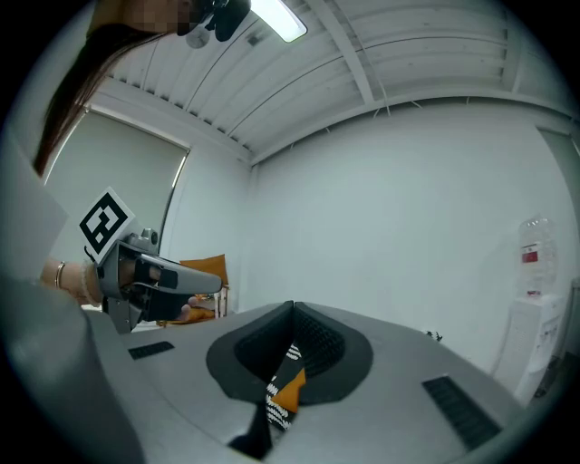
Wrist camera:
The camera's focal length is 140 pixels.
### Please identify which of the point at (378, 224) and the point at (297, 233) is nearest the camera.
The point at (378, 224)

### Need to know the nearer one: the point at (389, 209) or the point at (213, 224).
The point at (389, 209)

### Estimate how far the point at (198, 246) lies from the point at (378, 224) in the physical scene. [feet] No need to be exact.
6 ft

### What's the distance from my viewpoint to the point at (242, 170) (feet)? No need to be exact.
7 ft

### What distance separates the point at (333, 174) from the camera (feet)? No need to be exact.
5 ft

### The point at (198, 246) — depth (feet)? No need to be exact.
5 ft

